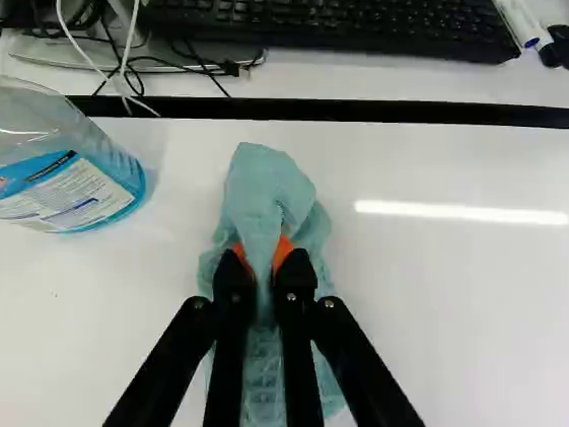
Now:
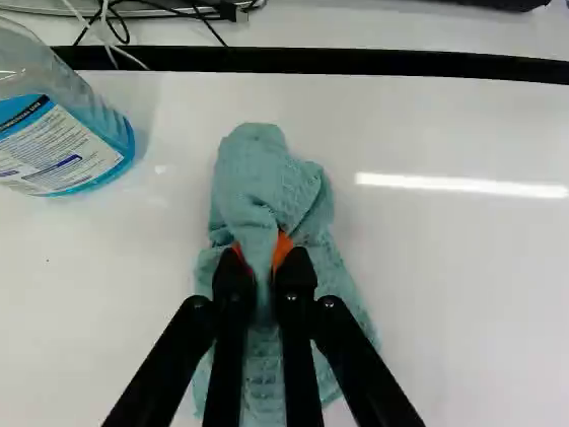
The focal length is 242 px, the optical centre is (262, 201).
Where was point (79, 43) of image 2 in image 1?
[98, 93]
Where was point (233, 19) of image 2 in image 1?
[236, 75]
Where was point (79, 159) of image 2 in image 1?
[95, 202]
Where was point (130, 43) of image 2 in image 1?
[144, 94]
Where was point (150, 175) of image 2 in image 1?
[158, 212]
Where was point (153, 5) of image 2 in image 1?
[166, 62]
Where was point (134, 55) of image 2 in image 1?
[147, 104]
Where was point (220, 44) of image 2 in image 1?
[224, 95]
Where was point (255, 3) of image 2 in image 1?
[255, 61]
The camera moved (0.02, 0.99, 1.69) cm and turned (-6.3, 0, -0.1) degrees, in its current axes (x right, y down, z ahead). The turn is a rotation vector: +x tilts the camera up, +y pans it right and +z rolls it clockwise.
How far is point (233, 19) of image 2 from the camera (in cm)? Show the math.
Match in image 1: (236, 75)
Lens distortion: small
Without the rotation = (236, 75) rotated by (6.3, 0, 0.1) degrees = (235, 39)
Parallax in y = 39 - 19 = 20 px
Pixels from centre = 39 - 201 = -162 px
Depth = (focal length * move down - pixels from centre * move ahead) / parallax = (242 * 0.99 - (-162) * 1.69) / 20 = (239.58 - (-273.78)) / 20 = 513.36 / 20 = 25.7 cm
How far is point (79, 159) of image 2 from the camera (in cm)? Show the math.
Match in image 1: (95, 202)
Lens distortion: small
Without the rotation = (95, 202) rotated by (6.3, 0, 0.1) degrees = (94, 175)
Parallax in y = 175 - 159 = 16 px
Pixels from centre = 175 - 201 = -26 px
Depth = (focal length * move down - pixels from centre * move ahead) / parallax = (242 * 0.99 - (-26) * 1.69) / 16 = (239.58 - (-43.94)) / 16 = 283.52 / 16 = 17.7 cm
